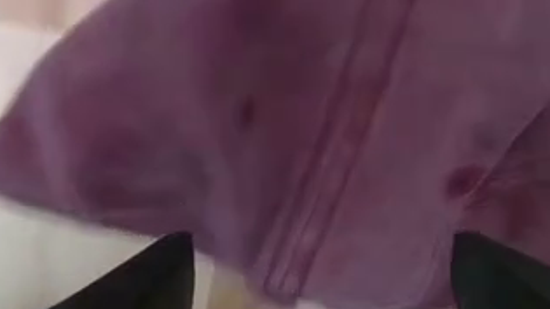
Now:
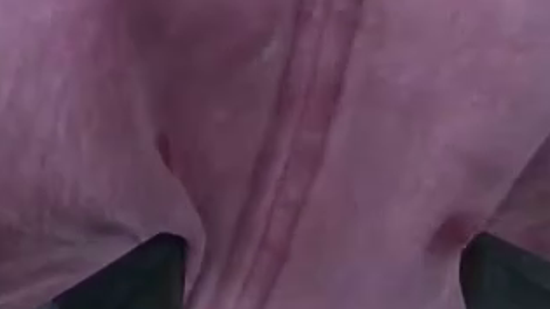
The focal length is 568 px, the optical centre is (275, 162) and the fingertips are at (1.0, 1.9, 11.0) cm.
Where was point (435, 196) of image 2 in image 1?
[451, 156]
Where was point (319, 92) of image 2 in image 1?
[368, 85]
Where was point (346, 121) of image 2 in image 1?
[393, 106]
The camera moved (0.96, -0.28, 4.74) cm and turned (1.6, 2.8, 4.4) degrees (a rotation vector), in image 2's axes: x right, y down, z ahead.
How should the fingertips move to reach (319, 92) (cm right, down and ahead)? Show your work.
Match in image 1: (368, 85)
Lens distortion: small, but the shift is too small to rely on once the turn is undone
Estimated depth ≈ 10.4 cm
Right of the camera = (x - centre x) × depth / focal length = (319 - 275) × 10.4 / 568 = 0.8 cm
Down from the camera = (y - centre y) × depth / focal length = (92 - 162) × 10.4 / 568 = -1.3 cm
Offset = (right, down, depth) - fingertips = (0.8, -1.3, 10.4) - (1.0, 1.9, 11.0) = (-0.2, -3.2, -0.6) cm
Would the fingertips close on that exact spot? no
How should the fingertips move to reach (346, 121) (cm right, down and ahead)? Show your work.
Match in image 1: (393, 106)
Lens distortion: small
Corrected for the turn = (393, 106) rotated by (-1.6, -2.8, -4.4) degrees = (360, 115)
Parallax in x = 360 - 346 = 14 px
Pixels from centre = 360 - 275 = 85 px
Depth = (focal length × move right - pixels from centre × move ahead) / parallax = (568 × 0.96 - 85 × 4.74) / 14 = (545.28 - 402.9) / 14 = 142.38 / 14 = 10.2 cm
Right of the camera = (x - centre x) × depth / focal length = (346 - 275) × 10.2 / 568 = 1.3 cm
Down from the camera = (y - centre y) × depth / focal length = (121 - 162) × 10.2 / 568 = -0.7 cm
Offset = (right, down, depth) - fingertips = (1.3, -0.7, 10.2) - (1.0, 1.9, 11.0) = (0.3, -2.6, -0.8) cm
Would the fingertips close on that exact spot? no
